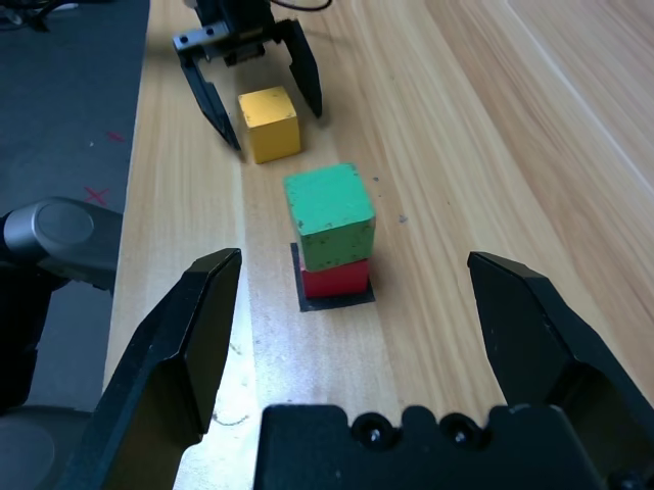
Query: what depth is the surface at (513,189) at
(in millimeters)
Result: 299 millimeters, roughly.
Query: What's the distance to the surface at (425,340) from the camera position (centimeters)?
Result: The depth is 24.7 centimeters.
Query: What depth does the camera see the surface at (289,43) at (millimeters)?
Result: 333 millimeters.
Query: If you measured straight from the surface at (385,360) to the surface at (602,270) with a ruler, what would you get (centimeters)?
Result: It's about 15.2 centimeters.
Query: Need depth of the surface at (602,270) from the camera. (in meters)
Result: Depth: 0.255 meters.
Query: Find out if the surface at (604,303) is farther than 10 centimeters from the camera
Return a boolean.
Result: true
